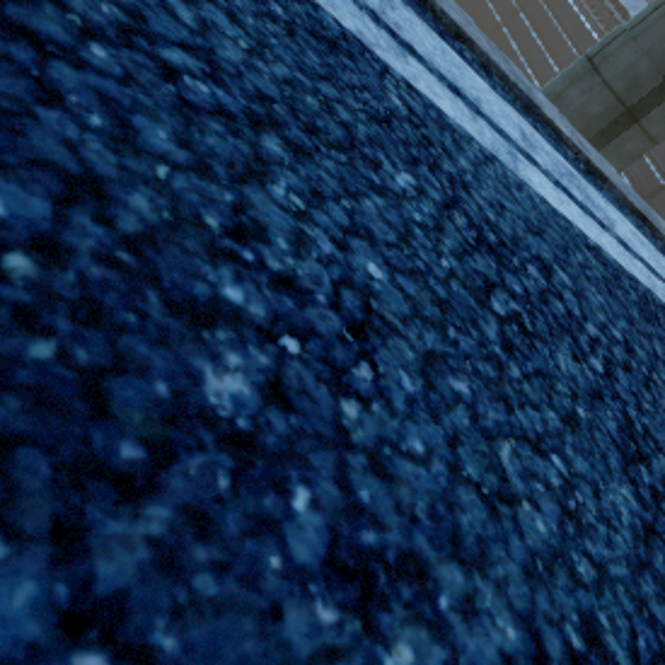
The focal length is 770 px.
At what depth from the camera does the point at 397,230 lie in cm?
111

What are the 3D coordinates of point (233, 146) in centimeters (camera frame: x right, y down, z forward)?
(-11, -21, 90)

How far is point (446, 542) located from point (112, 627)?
0.36m

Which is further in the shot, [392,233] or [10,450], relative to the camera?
[392,233]

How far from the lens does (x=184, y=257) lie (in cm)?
72

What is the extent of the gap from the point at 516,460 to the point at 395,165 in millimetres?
548

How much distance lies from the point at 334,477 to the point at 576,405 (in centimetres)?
69

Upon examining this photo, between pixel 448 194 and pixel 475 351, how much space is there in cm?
43

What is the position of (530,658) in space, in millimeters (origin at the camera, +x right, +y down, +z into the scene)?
(194, 311, 741)

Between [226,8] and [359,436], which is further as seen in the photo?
[226,8]

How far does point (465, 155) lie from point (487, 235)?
30 centimetres

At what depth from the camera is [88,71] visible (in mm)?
775

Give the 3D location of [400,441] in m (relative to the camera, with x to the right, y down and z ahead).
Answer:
(0.07, 0.11, 0.80)

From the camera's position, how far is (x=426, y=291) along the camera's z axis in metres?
1.06

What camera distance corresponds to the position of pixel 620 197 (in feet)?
10.9

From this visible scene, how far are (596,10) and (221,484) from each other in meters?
32.3

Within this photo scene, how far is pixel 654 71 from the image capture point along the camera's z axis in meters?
10.5

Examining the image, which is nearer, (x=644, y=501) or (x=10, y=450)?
(x=10, y=450)

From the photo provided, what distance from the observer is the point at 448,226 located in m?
1.29

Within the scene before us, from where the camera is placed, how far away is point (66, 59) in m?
0.76

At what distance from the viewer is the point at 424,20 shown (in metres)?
2.35

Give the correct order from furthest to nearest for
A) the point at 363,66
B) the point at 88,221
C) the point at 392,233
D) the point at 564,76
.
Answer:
1. the point at 564,76
2. the point at 363,66
3. the point at 392,233
4. the point at 88,221

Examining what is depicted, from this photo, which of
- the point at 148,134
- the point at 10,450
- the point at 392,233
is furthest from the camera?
the point at 392,233
